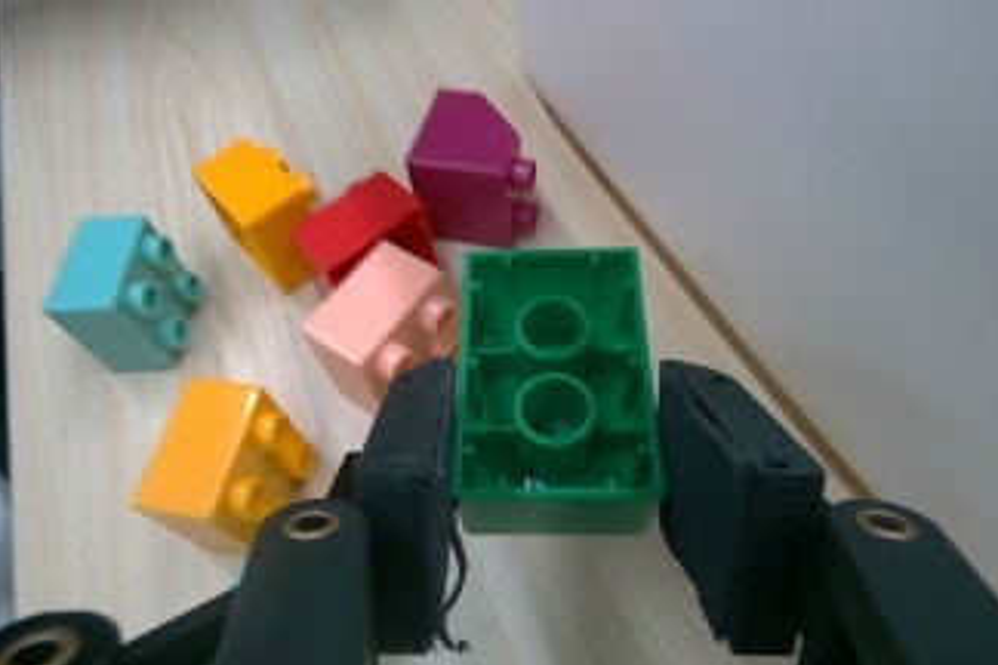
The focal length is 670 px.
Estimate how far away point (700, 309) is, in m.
0.187
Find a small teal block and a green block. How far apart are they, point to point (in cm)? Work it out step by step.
Small teal block: pixel (124, 297), depth ≈ 17.1 cm
Green block: pixel (555, 451), depth ≈ 9.3 cm
Gap in the image plane ≈ 10.8 cm
Depth gap = 17.1 - 9.3 = 7.8 cm
Distance = √(gap in the image plane² + depth gap²) = √(10.8² + 7.8²) = 13.3 cm
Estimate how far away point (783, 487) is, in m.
0.071
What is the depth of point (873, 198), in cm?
10.6
